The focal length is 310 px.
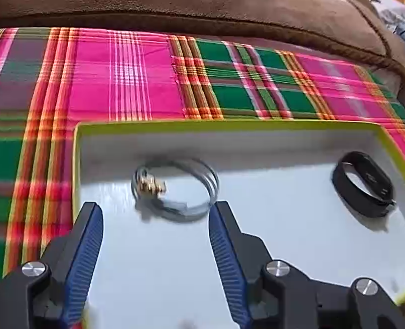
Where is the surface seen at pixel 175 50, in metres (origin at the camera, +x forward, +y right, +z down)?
(0.299, -0.026, -0.115)

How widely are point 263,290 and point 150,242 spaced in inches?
4.00

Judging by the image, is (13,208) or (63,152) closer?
(13,208)

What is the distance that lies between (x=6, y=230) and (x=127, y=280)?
0.074 m

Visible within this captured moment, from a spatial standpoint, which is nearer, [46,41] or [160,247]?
[160,247]

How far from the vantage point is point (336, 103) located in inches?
13.16

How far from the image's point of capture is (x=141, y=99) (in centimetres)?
24.5

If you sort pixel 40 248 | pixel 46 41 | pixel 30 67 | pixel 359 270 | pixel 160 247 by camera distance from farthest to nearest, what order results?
pixel 46 41 → pixel 30 67 → pixel 359 270 → pixel 160 247 → pixel 40 248

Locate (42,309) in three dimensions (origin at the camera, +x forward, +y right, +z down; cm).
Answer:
(6.6, -3.9, 3.9)

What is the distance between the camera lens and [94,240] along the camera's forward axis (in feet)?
0.348

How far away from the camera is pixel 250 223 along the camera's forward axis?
0.652 feet

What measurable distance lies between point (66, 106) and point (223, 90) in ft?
0.466

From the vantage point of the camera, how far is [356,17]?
821 mm

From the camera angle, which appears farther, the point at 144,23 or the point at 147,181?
the point at 144,23

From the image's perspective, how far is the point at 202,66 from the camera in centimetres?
29.8

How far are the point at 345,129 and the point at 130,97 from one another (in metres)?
0.191

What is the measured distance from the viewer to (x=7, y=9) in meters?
0.422

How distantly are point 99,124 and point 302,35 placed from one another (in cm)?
65.2

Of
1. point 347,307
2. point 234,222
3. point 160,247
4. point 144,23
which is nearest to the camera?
point 347,307

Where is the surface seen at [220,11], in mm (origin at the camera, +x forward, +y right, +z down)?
(602, 46, -323)

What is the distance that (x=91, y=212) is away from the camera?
0.351 ft

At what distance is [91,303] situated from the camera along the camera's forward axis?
0.459 feet

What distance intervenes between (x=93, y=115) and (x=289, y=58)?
26.3 centimetres
